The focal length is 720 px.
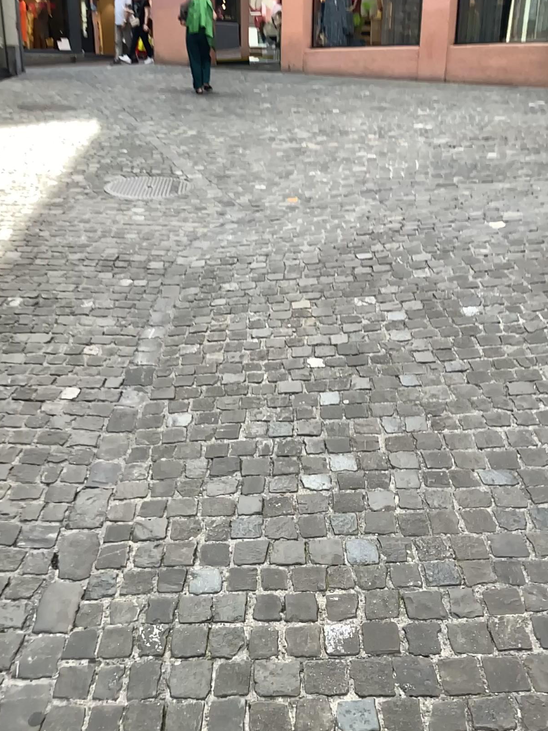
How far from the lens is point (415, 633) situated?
1820 mm

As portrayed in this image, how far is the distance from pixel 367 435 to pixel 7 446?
1.29 m

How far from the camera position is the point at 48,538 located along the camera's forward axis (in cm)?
219

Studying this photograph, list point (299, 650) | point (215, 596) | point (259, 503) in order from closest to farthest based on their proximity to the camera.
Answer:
point (299, 650)
point (215, 596)
point (259, 503)

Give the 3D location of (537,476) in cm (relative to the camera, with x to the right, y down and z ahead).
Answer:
(84, 35, 232)

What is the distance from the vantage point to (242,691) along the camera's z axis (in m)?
1.70

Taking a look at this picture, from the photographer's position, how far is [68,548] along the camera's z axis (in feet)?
7.05

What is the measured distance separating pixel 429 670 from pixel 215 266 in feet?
9.33

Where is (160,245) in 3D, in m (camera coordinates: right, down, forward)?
(-0.71, -0.75, 4.48)

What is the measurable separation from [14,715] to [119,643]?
0.92 feet

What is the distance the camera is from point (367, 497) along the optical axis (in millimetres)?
2282

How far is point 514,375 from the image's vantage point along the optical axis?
2.88 meters

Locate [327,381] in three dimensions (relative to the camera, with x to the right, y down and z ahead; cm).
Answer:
(22, 6, 295)

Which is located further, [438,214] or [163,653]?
[438,214]

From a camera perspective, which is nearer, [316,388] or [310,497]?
[310,497]

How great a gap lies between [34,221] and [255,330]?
7.61ft

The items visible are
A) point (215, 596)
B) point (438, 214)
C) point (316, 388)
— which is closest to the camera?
point (215, 596)

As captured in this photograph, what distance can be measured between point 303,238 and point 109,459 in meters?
2.33

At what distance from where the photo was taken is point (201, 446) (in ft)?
8.52

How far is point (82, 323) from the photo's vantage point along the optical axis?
353cm

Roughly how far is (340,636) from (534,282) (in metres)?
2.40

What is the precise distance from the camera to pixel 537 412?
2.64 metres

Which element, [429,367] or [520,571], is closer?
[520,571]
